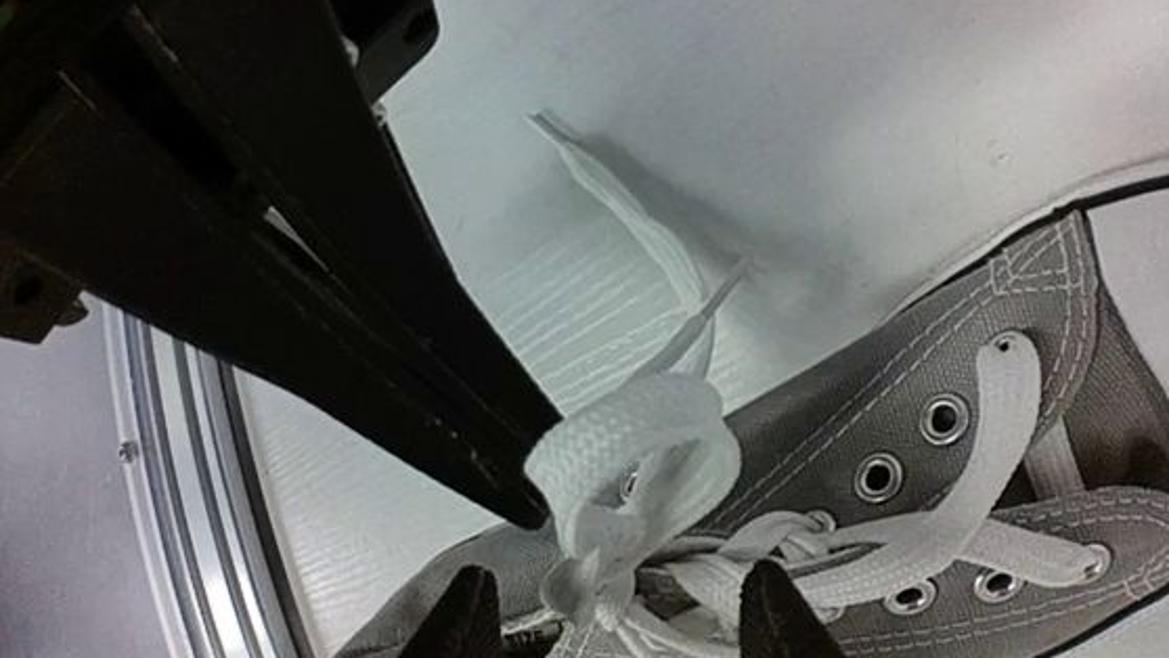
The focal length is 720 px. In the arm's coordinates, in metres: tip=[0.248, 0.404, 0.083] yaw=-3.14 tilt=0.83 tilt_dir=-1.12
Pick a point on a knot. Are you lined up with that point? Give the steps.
Knot: pixel (606, 585)
Going straight down, the gripper lands at: (686, 563)
Error right in the picture: about -0.011 m
Error up in the picture: about -0.003 m
Picture right, in the arm's axes = (cos(yaw), sin(yaw)) = (cos(-3.14), sin(-3.14)) = (-1.000, -0.002)
Picture up, in the arm's axes = (-sin(yaw), cos(yaw)) = (0.002, -1.000)
Move = error right * picture right + error up * picture up = -0.011 * (-1.000, -0.002) + (-0.003) * (0.002, -1.000) = (0.011, 0.003) m
Goal = tip + move = (0.248, 0.404) + (0.011, 0.003) = (0.259, 0.407) m
Length of the move = sqrt(0.011^2 + 0.003^2) = 0.011 m
Lined up (within 0.02 m)? 0.011 < 0.02, so yes
